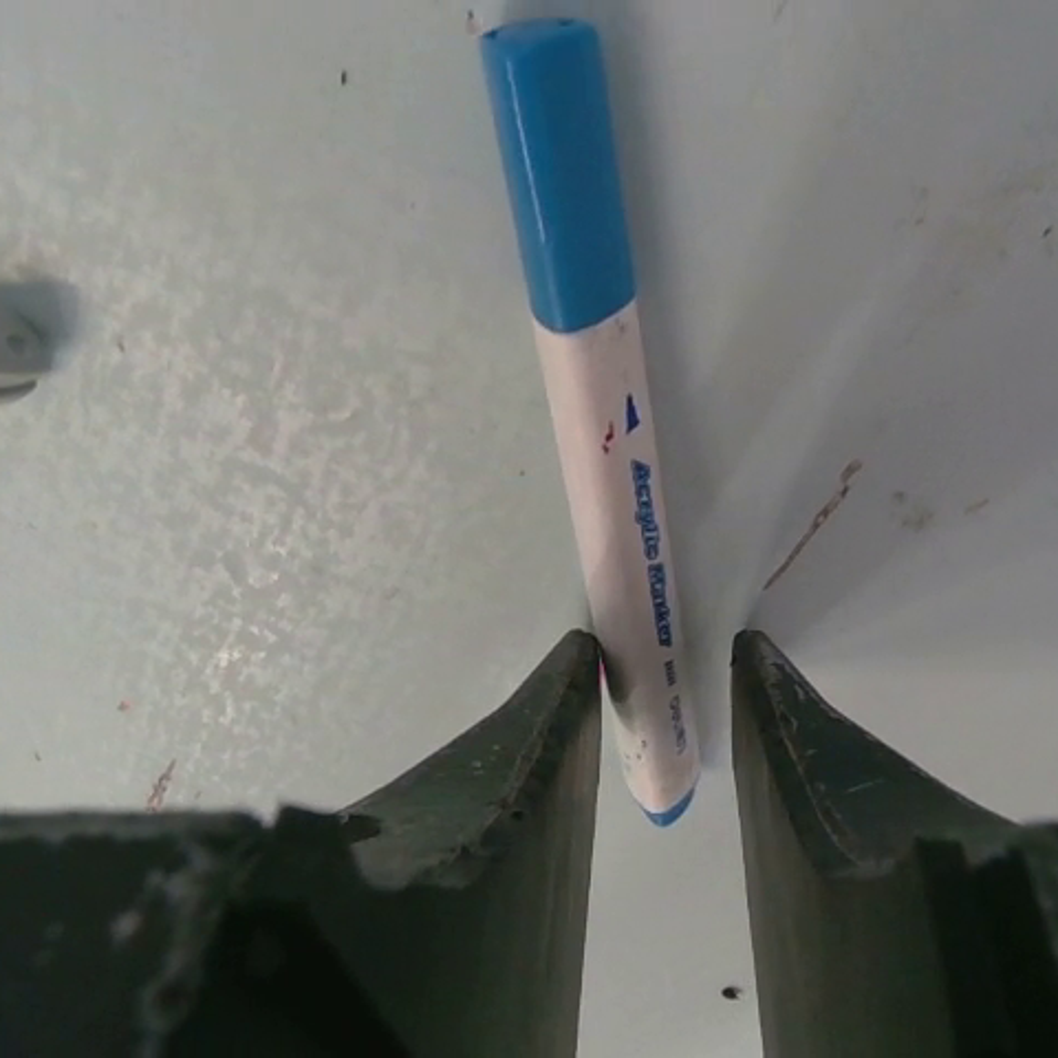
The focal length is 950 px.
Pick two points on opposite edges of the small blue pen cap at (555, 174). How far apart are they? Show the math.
Physical span: about 1.2 cm
Edges: (507, 183), (615, 165)
Span in the image = sqrt((615 - 507)^2 + (183 - 165)^2) = 109 px
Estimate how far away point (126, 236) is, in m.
0.115
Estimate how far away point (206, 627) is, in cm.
15.7
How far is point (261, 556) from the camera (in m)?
0.146
